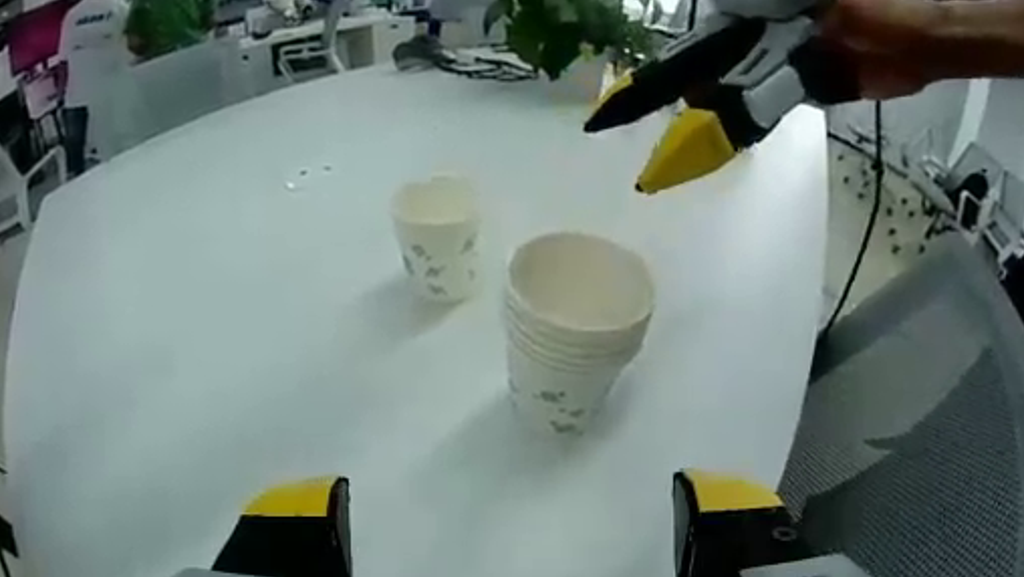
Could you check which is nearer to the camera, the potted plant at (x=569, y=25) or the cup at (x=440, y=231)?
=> cup
